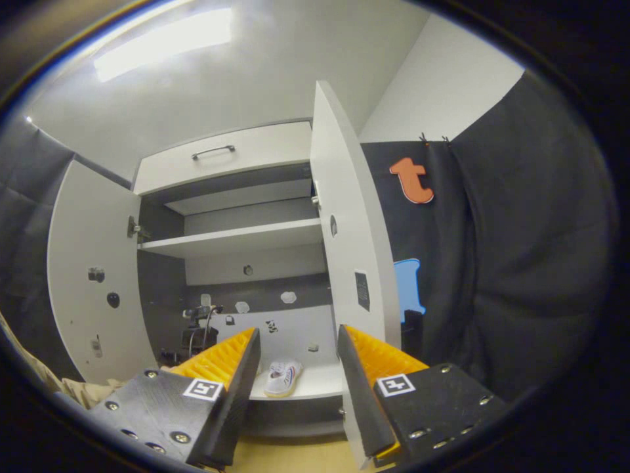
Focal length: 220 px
[request] How far apart, point to point, are the surface at (415, 165) and the surface at (178, 115)?
[reply] 2028 millimeters
[request] What distance separates the surface at (457, 245) from the camera?
[reply] 790 millimeters
[request] Can you tell if the surface at (301, 215) is more than 300 millimeters away from the camera? Write 1 for yes and 0 for no.
[reply] 1
[request] Report the point-to-point distance between the surface at (301, 215) and the surface at (299, 209).
[reply] 22 millimeters
[request] Give me the direct distance from the surface at (457, 245) to the surface at (149, 205).
[reply] 1165 millimeters
[request] What's the range from the camera to the surface at (299, 209)?
[reply] 692 millimeters
